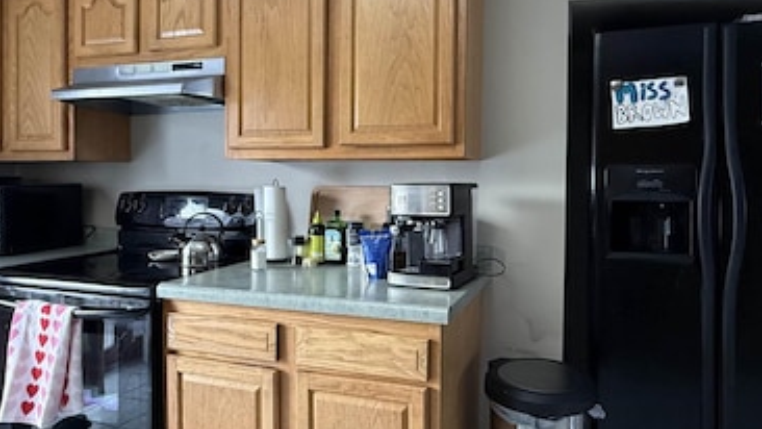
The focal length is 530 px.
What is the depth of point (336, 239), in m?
2.189
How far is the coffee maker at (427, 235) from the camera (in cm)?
181.5
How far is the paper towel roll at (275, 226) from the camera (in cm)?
217.0
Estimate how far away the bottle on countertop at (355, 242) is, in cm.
213.7
